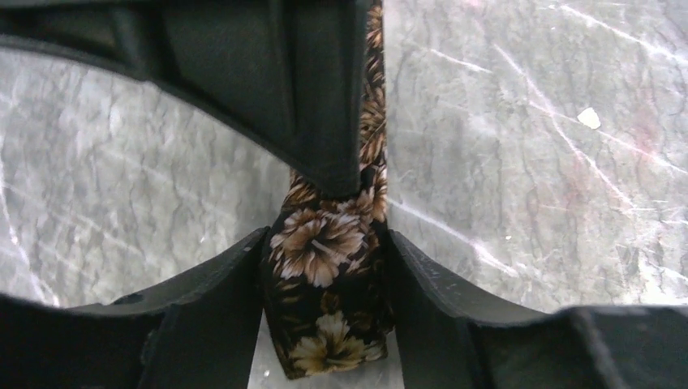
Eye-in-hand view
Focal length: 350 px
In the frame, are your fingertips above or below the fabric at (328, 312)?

above

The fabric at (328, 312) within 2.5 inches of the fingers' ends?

yes

